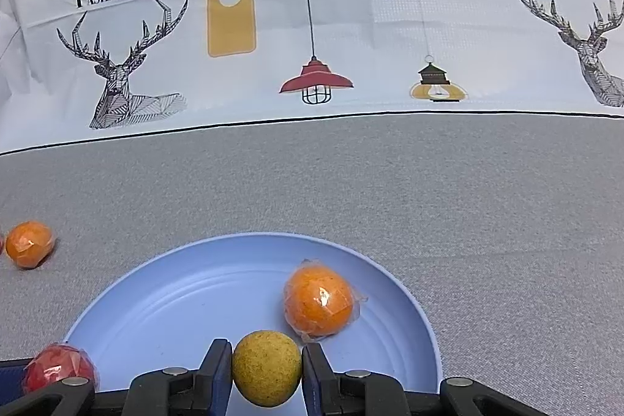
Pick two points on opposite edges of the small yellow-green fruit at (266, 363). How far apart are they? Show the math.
Actual span ≈ 2.4 cm
Opposite edges: (266, 330), (266, 408)
Span in the image = 408 - 330 = 78 px
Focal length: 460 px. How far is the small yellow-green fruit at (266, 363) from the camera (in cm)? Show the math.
Distance = focal length · actual span / span in the image = 460 · 2.4 / 78 = 14.2 cm
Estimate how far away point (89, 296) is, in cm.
30.6
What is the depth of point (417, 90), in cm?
47.4
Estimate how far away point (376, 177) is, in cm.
36.9
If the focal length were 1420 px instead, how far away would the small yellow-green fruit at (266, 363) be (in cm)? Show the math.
Distance = focal length · actual span / span in the image = 1420 · 2.4 / 78 = 43.7 cm
